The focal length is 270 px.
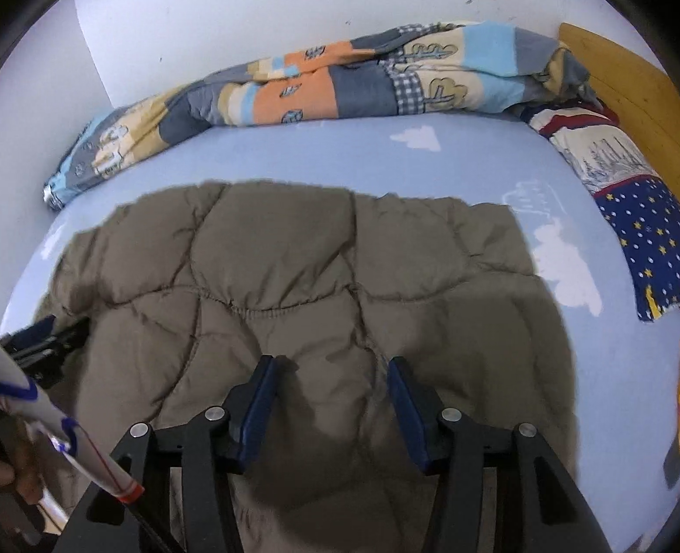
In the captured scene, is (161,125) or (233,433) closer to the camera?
(233,433)

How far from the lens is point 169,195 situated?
0.144m

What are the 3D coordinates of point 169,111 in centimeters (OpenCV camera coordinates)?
(-40.6, -41.0, 46.0)

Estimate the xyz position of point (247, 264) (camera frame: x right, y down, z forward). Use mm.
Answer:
(-45, -6, 125)

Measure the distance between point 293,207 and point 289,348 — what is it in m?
0.077

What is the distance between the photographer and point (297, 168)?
1.251ft

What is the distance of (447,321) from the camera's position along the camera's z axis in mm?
117

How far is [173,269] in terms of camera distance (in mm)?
124

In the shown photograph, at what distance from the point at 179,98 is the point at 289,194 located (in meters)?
0.605

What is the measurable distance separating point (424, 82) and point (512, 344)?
0.525m

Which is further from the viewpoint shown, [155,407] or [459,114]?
[459,114]

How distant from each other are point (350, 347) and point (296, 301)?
33 millimetres

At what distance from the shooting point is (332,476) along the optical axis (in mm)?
82

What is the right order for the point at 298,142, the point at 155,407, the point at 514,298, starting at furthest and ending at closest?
the point at 298,142 → the point at 514,298 → the point at 155,407

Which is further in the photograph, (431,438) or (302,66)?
(302,66)

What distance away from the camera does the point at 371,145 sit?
1.323 ft

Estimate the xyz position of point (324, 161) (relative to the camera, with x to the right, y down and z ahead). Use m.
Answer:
(-0.022, -0.177, 0.384)

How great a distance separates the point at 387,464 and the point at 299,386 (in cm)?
4.8

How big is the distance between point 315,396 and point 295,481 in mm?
37

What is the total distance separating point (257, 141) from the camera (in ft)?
1.491

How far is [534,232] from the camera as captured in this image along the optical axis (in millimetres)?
266

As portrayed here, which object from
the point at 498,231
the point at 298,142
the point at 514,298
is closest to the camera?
the point at 514,298

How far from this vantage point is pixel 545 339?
0.368 feet
